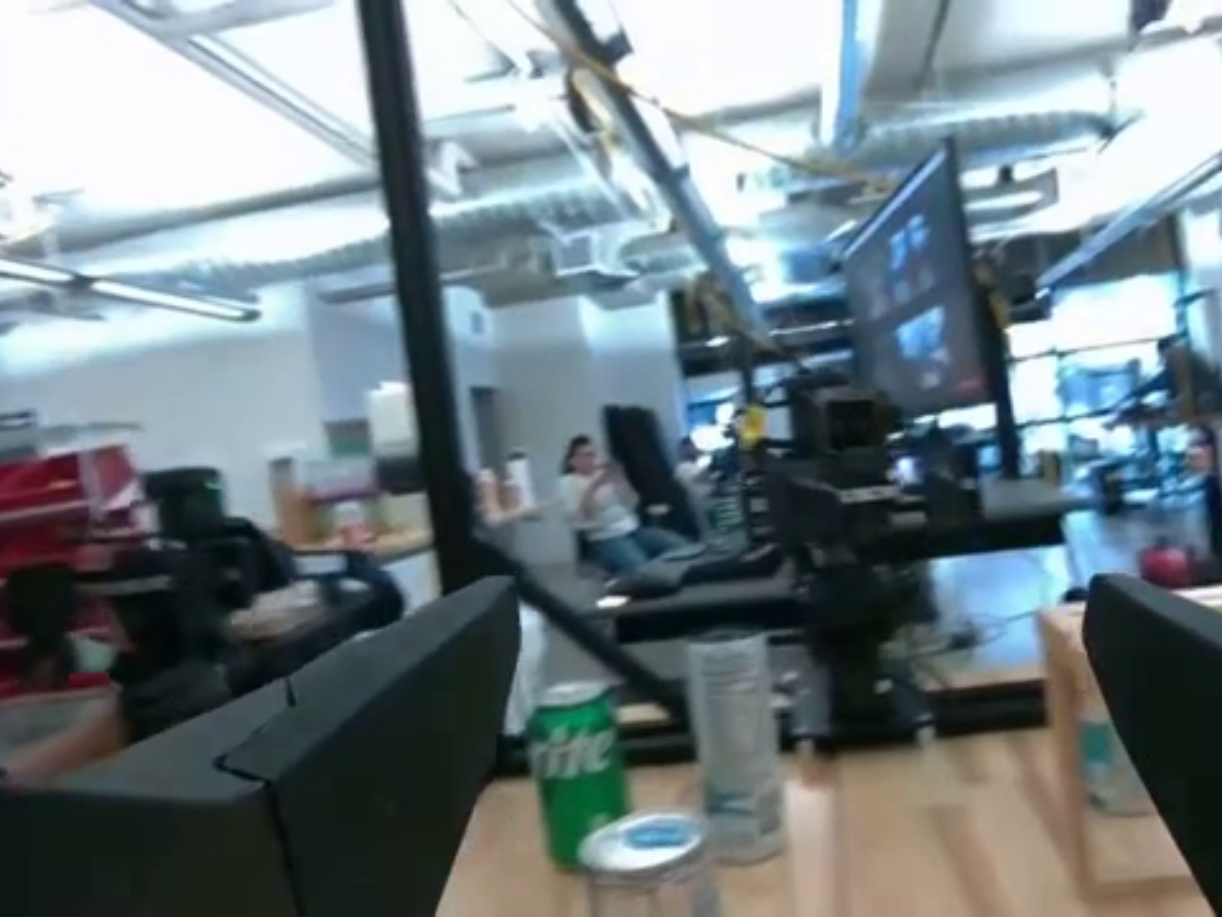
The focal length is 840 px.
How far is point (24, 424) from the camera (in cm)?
450.7
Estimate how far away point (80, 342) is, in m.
4.656
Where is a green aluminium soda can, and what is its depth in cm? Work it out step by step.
Location: (579, 773)
Opposite edges: (538, 781), (623, 765)
Apparent size = sqrt((623 - 538)^2 + (781 - 765)^2) = 86 px
True size ≈ 6.1 cm
Distance = focal length * true size / apparent size = 840 * 6.1 / 86 = 59.6 cm
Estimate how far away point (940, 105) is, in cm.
446.7
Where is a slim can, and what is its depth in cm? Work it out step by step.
Location: (726, 676)
Opposite edges: (723, 634), (752, 861)
Apparent size = sqrt((752 - 723)^2 + (861 - 634)^2) = 229 px
True size ≈ 15.8 cm
Distance = focal length * true size / apparent size = 840 * 15.8 / 229 = 58.0 cm
